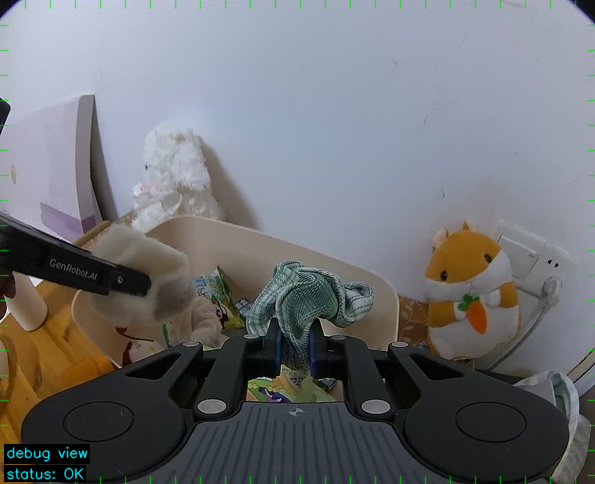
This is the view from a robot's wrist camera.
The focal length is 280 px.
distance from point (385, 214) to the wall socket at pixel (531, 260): 235 mm
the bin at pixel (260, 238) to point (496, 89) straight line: 334 mm
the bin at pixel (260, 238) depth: 312 mm
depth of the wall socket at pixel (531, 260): 295 mm
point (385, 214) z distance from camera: 358 mm
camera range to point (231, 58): 294 mm
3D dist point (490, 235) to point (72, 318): 622 mm
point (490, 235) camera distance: 312 mm
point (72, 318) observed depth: 311 mm
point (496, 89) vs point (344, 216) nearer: point (496, 89)
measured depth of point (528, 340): 347 mm
